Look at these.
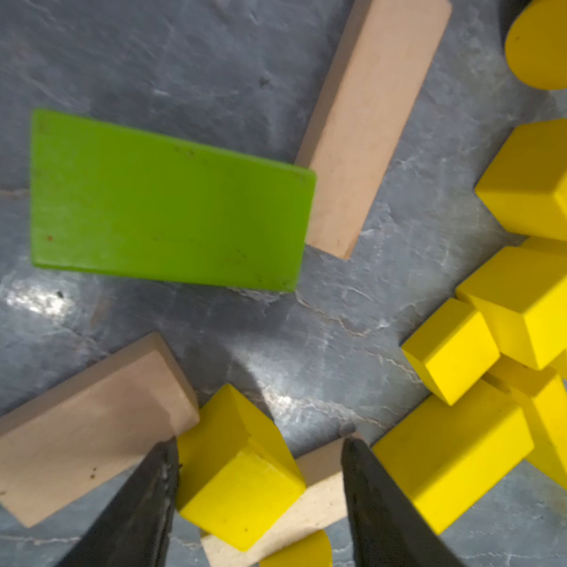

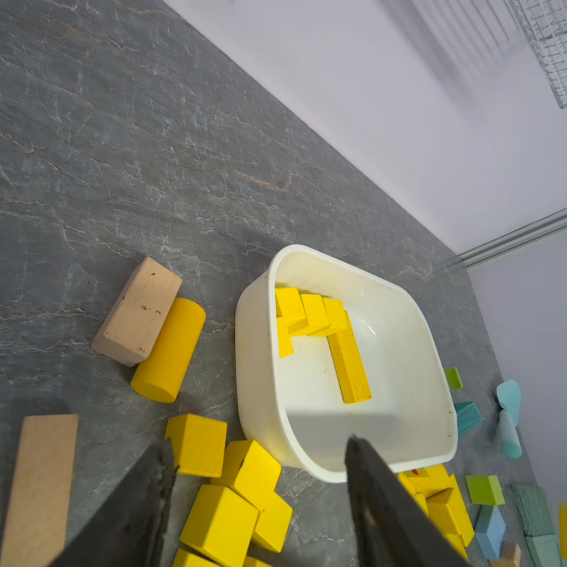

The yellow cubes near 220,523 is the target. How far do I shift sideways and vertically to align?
Left by 0.018 metres, then down by 0.111 metres
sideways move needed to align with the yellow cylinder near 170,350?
Left by 0.052 metres
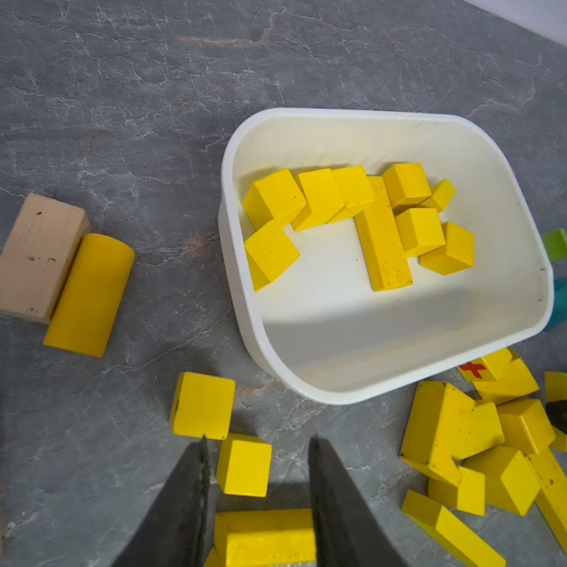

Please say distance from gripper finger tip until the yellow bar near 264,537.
Approximately 0.103 metres
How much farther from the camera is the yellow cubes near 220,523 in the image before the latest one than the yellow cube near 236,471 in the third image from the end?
0.092 metres
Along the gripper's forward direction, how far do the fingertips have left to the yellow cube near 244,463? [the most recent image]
Approximately 0.051 metres
